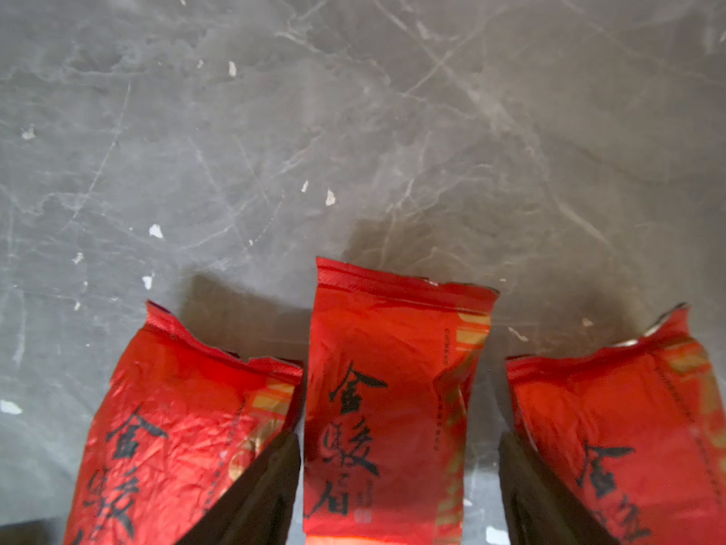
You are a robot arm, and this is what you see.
[request] what's the forward distance to the red sachet seen at (400, 332) from the fingertips along the gripper's axis
[reply] 1.4 cm
[request] What horizontal-and-vertical displacement aligns the gripper with the packet seen at (195, 409)?
[reply] left 6.1 cm / up 1.1 cm
[request] Robot, how far up or down in your own frame do you need to shift to line up with the red sachet seen at (400, 332)?
[reply] up 3.1 cm
